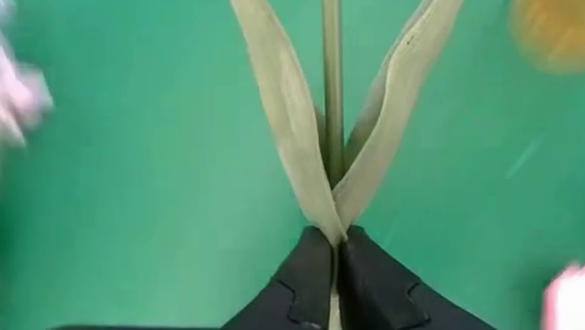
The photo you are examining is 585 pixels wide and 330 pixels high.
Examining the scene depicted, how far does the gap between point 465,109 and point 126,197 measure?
0.200m

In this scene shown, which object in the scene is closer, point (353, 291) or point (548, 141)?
point (353, 291)

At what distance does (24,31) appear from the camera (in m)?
0.254

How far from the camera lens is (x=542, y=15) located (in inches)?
9.03

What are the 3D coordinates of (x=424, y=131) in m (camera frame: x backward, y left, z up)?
(-0.235, -0.075, 0.019)

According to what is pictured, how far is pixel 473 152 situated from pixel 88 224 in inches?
8.80

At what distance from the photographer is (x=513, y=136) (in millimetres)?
233

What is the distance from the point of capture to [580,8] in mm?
216

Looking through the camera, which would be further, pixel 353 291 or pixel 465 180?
pixel 465 180

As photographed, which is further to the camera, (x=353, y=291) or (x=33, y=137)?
(x=33, y=137)

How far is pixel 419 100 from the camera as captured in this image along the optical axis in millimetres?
238

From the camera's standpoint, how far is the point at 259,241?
228mm

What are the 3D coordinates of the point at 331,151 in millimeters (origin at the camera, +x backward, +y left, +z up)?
(-109, -10, 3)

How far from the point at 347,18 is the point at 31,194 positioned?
215 mm

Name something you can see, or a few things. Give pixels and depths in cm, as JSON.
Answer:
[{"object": "thin green stem", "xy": [330, 59], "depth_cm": 24.5}]

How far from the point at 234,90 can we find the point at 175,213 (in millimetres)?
79

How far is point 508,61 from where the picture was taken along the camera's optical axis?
0.240m

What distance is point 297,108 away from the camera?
0.102m
